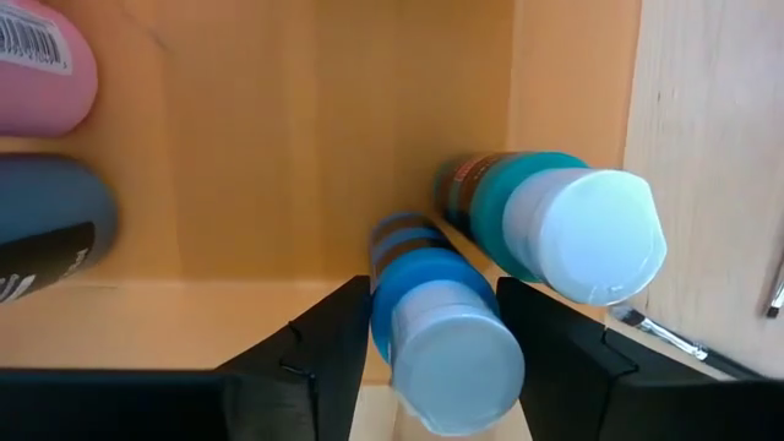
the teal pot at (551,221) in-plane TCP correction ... right: 1.8 cm, up: 3.1 cm
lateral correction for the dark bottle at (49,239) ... left
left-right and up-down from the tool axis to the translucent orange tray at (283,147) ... left: 5.6 cm, up: 3.0 cm
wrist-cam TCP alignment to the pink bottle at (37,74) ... left: 12.1 cm, up: 5.8 cm
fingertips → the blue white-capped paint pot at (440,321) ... 3.6 cm
